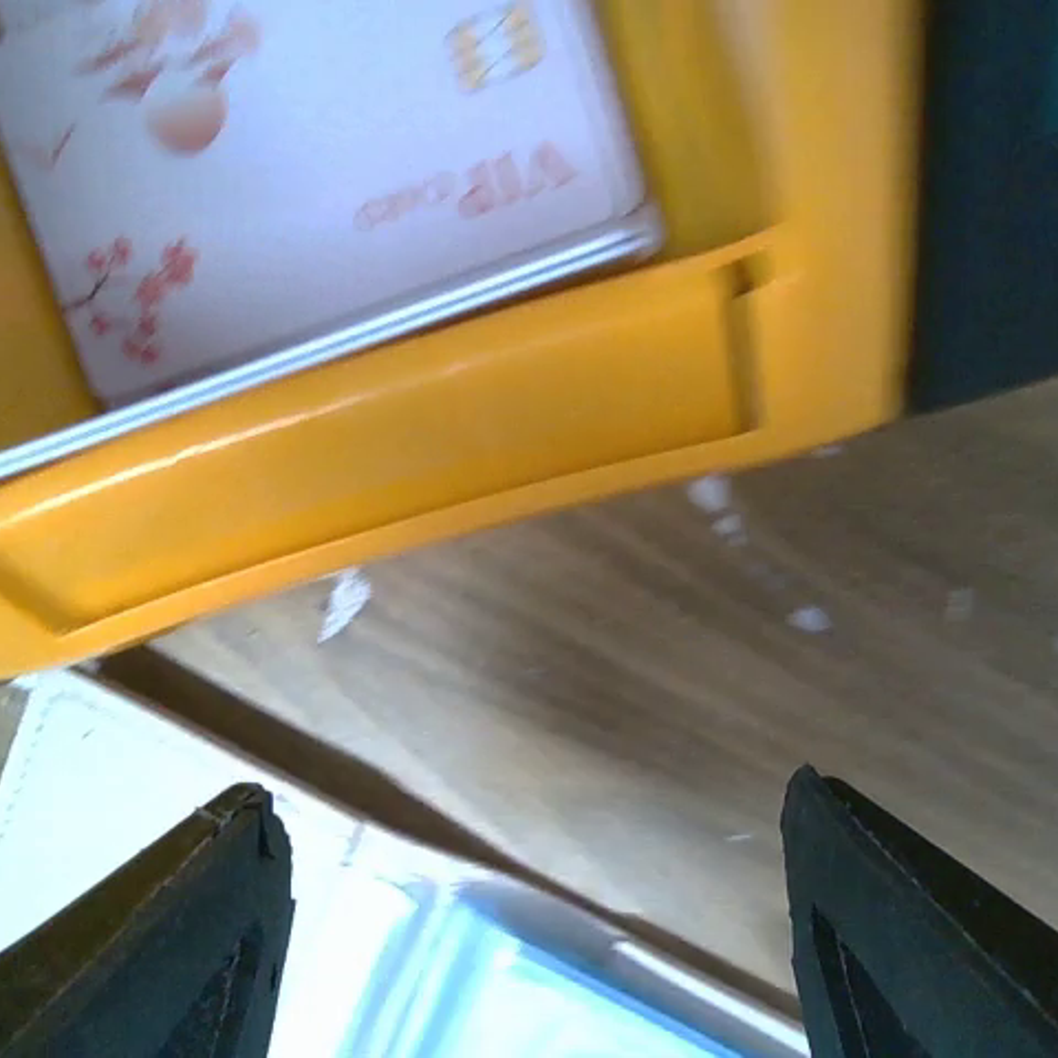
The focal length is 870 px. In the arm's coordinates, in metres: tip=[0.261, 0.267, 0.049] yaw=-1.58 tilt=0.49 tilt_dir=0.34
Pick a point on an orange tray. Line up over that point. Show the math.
Orange tray: pixel (419, 452)
Where the gripper would land: (580, 745)
Gap right in the picture ≈ -0.011 m
Gap up in the picture ≈ 0.042 m
Picture right, in the arm's axes = (cos(yaw), sin(yaw)) = (cos(-1.58), sin(-1.58)) = (-0.009, -1.000)
Picture up, in the arm's axes = (-sin(yaw), cos(yaw)) = (1.000, -0.009)
Move = gap right × picture right + gap up × picture up = -0.011 × (-0.009, -1.000) + 0.042 × (1.000, -0.009) = (0.042, 0.011) m
Target = tip + move = (0.261, 0.267) + (0.042, 0.011) = (0.303, 0.278) m
Distance to move = √(0.042² + 0.011²) = 0.043 m
Lined up before moving (within 0.02 m)? 0.043 ≥ 0.02, so no
